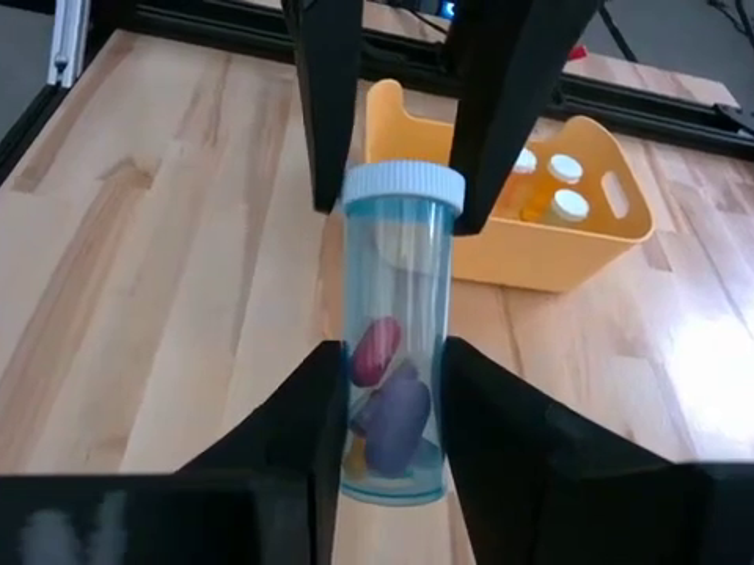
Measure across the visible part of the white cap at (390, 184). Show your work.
True span ~ 2.2 cm
Endpoints: (345, 181), (464, 189)
Apparent span = sqrt((464 - 345)**2 + (189 - 181)**2) = 119 px
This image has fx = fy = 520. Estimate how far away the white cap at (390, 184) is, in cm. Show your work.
Depth = focal length * true span / apparent span = 520 * 2.2 / 119 = 9.6 cm
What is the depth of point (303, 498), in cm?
5.5
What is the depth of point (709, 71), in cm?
272.2
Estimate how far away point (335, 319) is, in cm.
34.1
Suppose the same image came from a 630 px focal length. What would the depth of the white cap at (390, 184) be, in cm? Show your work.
Depth = focal length * true span / apparent span = 630 * 2.2 / 119 = 11.6 cm
